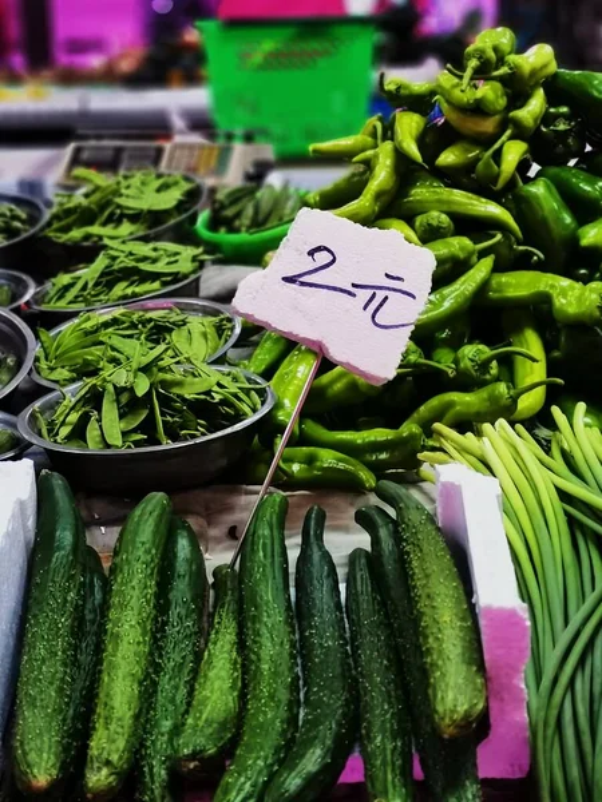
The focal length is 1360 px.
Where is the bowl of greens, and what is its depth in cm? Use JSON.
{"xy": [149, 427], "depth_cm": 131.8}
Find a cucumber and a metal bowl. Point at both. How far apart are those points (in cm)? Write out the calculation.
Cucumber: at (50, 642), depth ≈ 107.3 cm
Metal bowl: at (146, 457), depth ≈ 127.9 cm
Difference across the image ≈ 14.6 cm
Depth difference = 127.9 − 107.3 = 20.6 cm
Total distance = √(difference across the image² + depth difference²) = √(14.6² + 20.6²) = 25.2 cm
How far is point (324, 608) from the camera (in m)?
1.130
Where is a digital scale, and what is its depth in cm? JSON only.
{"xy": [171, 159], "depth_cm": 233.0}
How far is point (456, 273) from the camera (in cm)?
146.5
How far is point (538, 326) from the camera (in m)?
1.472
